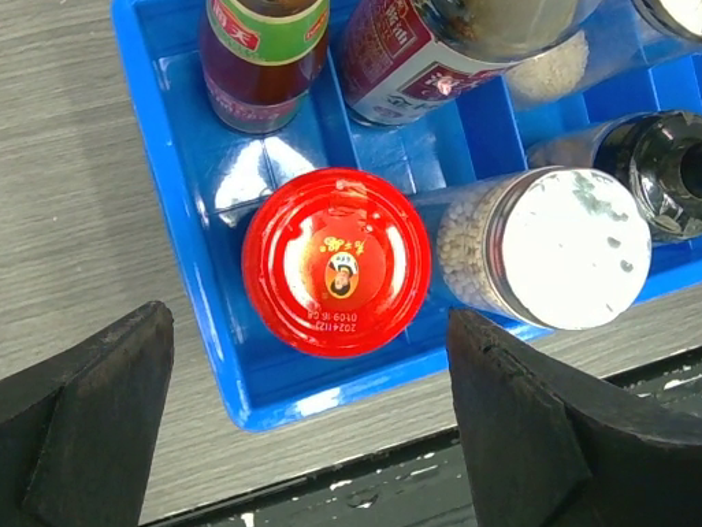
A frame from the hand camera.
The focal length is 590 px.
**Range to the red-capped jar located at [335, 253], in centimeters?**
Estimated at 20.2 cm.

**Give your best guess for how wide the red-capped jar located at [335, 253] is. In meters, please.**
I'd put it at 0.065 m.

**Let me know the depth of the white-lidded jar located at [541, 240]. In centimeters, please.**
I'd estimate 19.9 cm.

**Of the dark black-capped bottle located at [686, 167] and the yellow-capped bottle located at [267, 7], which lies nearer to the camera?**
The yellow-capped bottle sits closer.

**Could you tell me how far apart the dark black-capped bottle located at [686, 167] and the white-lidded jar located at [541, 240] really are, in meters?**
My estimate is 0.090 m.

